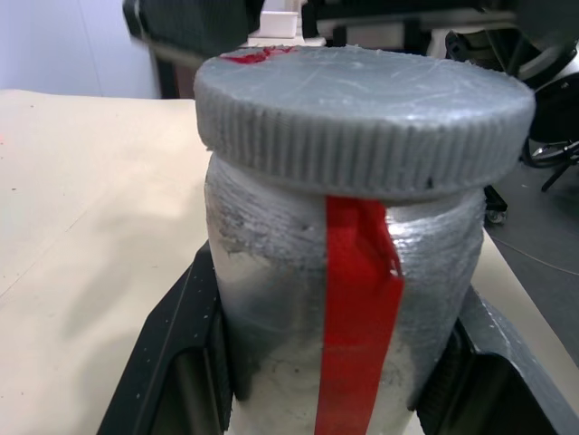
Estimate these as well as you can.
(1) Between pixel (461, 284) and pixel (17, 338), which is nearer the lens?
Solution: Pixel (461, 284).
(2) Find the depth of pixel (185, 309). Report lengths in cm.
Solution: Around 6.3 cm.
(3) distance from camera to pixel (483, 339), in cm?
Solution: Around 6.0 cm.
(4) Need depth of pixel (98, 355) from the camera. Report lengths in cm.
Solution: Around 20.5 cm.
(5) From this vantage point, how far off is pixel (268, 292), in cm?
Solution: Around 5.7 cm.
